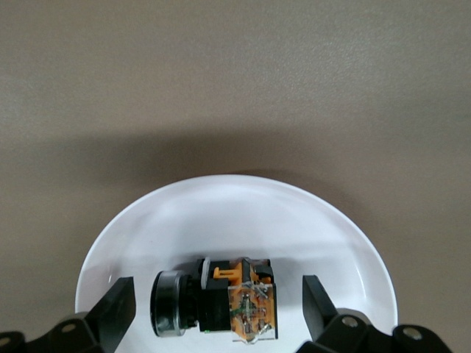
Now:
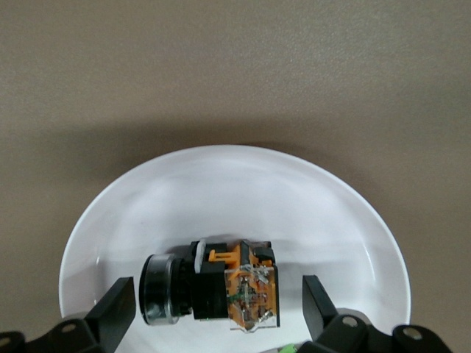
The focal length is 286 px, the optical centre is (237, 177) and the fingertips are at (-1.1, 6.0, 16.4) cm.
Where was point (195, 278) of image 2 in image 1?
[201, 293]
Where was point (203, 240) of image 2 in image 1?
[208, 258]
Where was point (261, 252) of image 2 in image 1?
[261, 270]
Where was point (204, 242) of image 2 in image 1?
[209, 260]
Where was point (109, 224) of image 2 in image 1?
[122, 243]
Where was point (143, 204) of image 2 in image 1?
[153, 224]
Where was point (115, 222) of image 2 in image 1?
[128, 240]
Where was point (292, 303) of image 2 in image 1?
[289, 316]
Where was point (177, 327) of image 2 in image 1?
[183, 339]
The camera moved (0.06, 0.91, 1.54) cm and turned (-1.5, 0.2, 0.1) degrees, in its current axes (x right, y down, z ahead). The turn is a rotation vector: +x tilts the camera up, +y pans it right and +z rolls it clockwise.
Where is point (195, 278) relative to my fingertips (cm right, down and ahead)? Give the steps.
In image 1: (201, 293)
Lens distortion: small
Corrected for the turn = (201, 293) rotated by (1.5, -0.2, -0.1) degrees = (201, 284)
Parallax in x = 201 - 195 = 6 px, too small to triangulate
Depth by eye ≈ 13.4 cm
Right of the camera = (x - centre x) × depth / focal length = (195 - 237) × 13.4 / 286 = -2.0 cm
Down from the camera = (y - centre y) × depth / focal length = (278 - 177) × 13.4 / 286 = 4.7 cm
From the fingertips = (right, down, depth) - fingertips = (-2.0, 4.7, 13.4) - (-1.1, 6.0, 16.4) = (-0.9, -1.3, -3.0) cm
Would closing now pinch that exact spot? maybe
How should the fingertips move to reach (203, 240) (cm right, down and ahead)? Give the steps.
In image 1: (208, 258)
Lens distortion: small
Corrected for the turn = (208, 258) rotated by (1.5, -0.2, -0.1) degrees = (207, 250)
Parallax in y = 250 - 240 = 10 px
Pixels from centre = 250 - 177 = 73 px
Depth = (focal length × move down - pixels from centre × move ahead) / parallax = (286 × 0.91 - 73 × 1.54) / 10 = (260.26 - 112.42) / 10 = 147.84 / 10 = 14.8 cm
Right of the camera = (x - centre x) × depth / focal length = (203 - 237) × 14.8 / 286 = -1.8 cm
Down from the camera = (y - centre y) × depth / focal length = (240 - 177) × 14.8 / 286 = 3.3 cm
From the fingertips = (right, down, depth) - fingertips = (-1.8, 3.3, 14.8) - (-1.1, 6.0, 16.4) = (-0.7, -2.7, -1.6) cm
Would closing now pinch that exact spot? no
